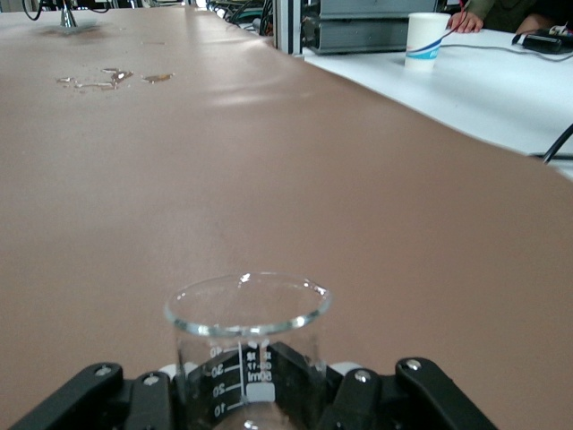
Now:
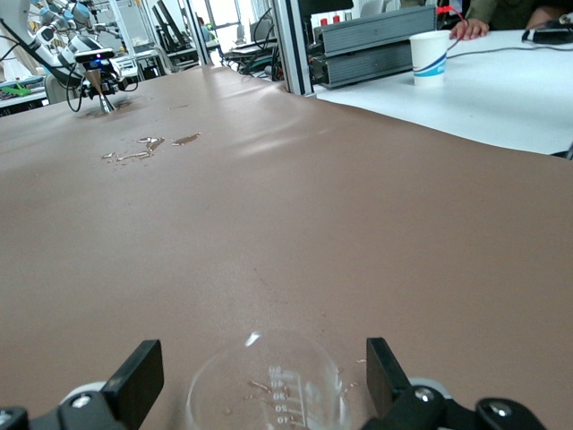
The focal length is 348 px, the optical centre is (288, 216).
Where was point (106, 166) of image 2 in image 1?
[61, 90]
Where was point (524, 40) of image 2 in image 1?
[514, 43]
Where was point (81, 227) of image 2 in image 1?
[23, 152]
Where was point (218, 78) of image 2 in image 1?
[202, 21]
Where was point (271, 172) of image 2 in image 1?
[247, 126]
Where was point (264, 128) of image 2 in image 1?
[245, 81]
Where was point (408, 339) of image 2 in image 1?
[370, 316]
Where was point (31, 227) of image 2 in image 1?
out of view
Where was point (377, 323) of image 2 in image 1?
[340, 296]
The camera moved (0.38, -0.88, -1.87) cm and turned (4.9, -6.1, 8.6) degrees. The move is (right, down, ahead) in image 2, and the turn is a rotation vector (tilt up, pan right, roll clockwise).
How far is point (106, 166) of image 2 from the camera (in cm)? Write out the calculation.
Same point in image 1: (61, 90)
Lens distortion: small
Corrected for the turn = (61, 90) rotated by (-4.9, 6.1, -8.6) degrees = (102, 159)
Parallax in y = 159 - 166 = -7 px, too small to triangulate
Depth by eye ~ 55.7 cm
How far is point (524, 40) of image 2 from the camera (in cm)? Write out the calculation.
Same point in image 1: (514, 43)
Lens distortion: small
Corrected for the turn = (514, 43) rotated by (-4.9, 6.1, -8.6) degrees = (531, 33)
Parallax in x = 531 - 524 = 7 px, too small to triangulate
Depth by eye ~ 82.1 cm
